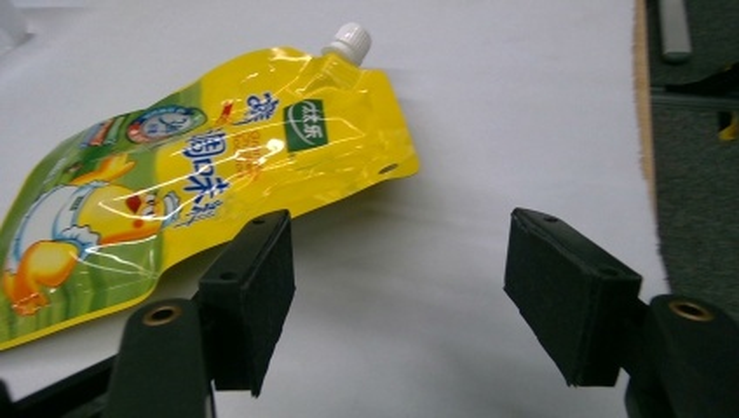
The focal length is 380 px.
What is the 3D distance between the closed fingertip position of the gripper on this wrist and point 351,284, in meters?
0.056

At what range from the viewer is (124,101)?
278mm

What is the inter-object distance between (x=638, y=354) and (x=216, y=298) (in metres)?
0.074

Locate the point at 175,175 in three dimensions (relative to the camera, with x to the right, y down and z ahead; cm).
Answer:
(-8.8, -1.5, 17.2)

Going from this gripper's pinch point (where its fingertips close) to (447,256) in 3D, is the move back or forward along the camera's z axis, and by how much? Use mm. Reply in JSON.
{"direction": "forward", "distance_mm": 48}

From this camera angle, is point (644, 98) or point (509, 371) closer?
point (509, 371)

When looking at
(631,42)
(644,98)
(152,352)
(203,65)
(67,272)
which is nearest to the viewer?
(152,352)

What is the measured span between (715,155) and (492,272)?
115.5 cm

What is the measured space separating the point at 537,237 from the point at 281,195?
0.109 m

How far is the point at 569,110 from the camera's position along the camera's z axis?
202mm

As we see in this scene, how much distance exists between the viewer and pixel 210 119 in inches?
7.85

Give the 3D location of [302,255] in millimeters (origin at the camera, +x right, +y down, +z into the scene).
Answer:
(-30, 21, 172)

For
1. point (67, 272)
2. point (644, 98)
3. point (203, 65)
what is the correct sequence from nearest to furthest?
1. point (67, 272)
2. point (644, 98)
3. point (203, 65)

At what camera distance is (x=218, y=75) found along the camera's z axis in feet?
0.726

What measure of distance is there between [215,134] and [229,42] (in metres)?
0.168

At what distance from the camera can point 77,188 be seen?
0.175 meters

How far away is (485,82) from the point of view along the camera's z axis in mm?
227

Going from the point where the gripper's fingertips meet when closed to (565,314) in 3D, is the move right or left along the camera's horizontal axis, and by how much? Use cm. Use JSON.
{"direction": "right", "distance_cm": 3.1}

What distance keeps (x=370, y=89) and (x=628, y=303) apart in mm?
152

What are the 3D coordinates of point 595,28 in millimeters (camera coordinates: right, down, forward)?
(146, -116, 243)

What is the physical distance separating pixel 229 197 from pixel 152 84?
183mm

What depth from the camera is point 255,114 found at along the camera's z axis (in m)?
0.191

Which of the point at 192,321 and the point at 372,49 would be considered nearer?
the point at 192,321

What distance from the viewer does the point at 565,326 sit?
0.076 m

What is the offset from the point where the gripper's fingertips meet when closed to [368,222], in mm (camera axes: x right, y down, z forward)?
(-9, 0, 65)

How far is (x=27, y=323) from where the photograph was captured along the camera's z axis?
0.158m

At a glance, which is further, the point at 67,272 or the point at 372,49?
the point at 372,49
